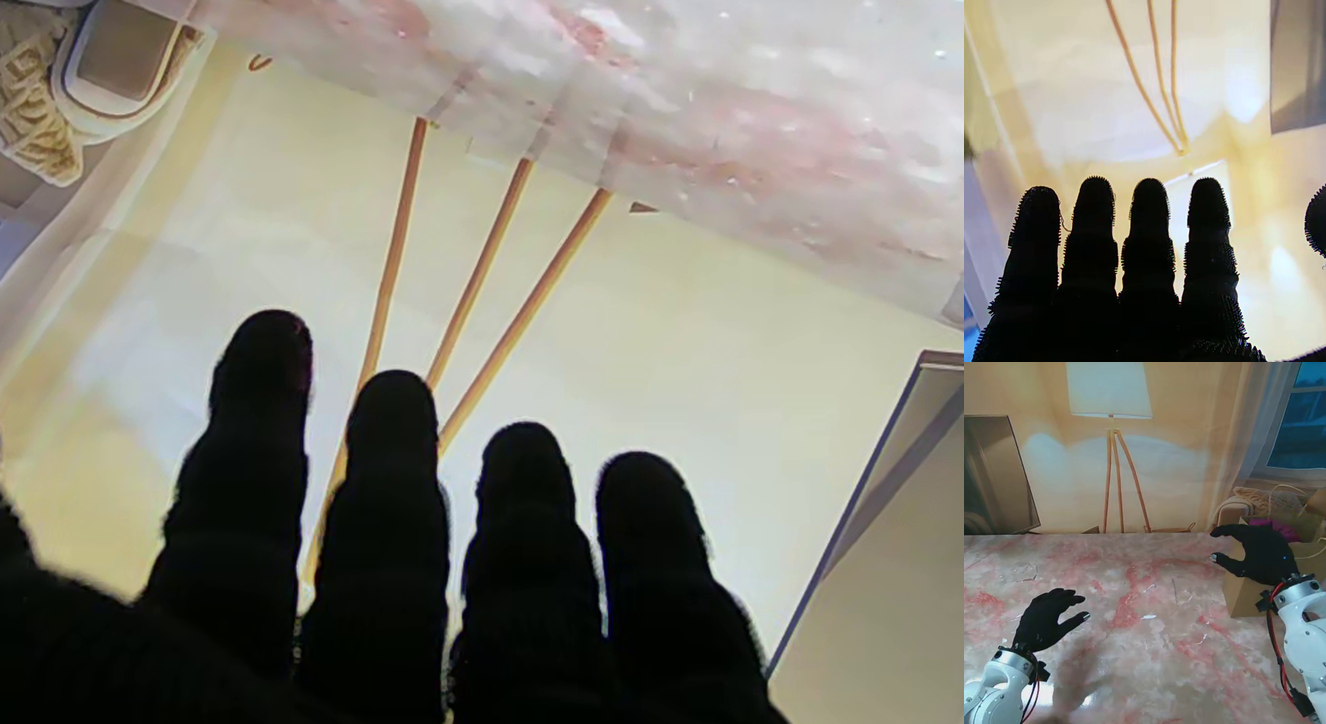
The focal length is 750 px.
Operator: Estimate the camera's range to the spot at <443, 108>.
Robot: 57.6 centimeters.
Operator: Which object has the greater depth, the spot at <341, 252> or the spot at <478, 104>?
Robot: The spot at <341, 252>.
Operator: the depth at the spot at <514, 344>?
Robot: 60.6 centimeters.
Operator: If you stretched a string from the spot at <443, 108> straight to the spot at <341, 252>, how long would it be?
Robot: 14.9 centimeters.
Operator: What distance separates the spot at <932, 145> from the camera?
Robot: 31.4 centimeters.
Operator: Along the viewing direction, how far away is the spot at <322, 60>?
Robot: 58.9 centimeters.
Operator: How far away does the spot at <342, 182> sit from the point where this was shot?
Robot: 64.1 centimeters.
